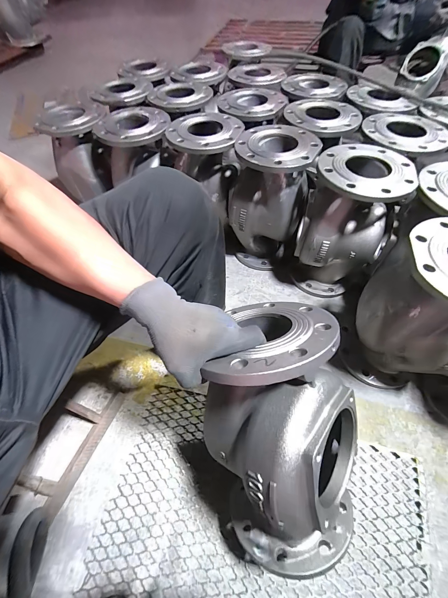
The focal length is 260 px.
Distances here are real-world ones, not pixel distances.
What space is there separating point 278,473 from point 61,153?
39.03 inches

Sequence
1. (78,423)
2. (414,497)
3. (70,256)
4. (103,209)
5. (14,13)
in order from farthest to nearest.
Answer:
(14,13) > (78,423) > (414,497) > (103,209) > (70,256)

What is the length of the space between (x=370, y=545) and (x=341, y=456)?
26.4cm

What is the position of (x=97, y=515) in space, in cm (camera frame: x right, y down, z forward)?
(-26.6, 45.4, 54.1)

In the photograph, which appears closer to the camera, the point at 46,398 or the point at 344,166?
the point at 46,398

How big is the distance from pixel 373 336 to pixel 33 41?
2.817 metres

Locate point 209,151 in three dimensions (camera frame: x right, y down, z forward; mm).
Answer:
(-37, -379, 663)

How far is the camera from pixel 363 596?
1.524 ft

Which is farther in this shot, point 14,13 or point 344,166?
point 14,13

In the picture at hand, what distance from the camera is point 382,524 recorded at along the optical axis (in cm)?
51.6

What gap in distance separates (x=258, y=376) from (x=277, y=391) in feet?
0.306

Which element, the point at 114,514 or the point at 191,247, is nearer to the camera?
the point at 191,247

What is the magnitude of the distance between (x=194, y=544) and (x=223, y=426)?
1.075 ft

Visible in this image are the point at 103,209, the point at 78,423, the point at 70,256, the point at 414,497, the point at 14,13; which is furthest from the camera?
the point at 14,13

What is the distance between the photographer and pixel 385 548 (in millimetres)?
496

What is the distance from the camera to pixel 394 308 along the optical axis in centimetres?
49.6

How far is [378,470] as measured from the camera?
0.559m

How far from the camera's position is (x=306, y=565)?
0.382m

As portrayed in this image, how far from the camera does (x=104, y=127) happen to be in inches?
28.18

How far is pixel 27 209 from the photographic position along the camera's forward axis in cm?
25.8

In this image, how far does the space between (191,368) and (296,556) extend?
1.177 feet

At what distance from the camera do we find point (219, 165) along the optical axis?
75.9 centimetres

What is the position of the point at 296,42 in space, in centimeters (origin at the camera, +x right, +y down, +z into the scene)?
(52.7, -187.3, 187.9)
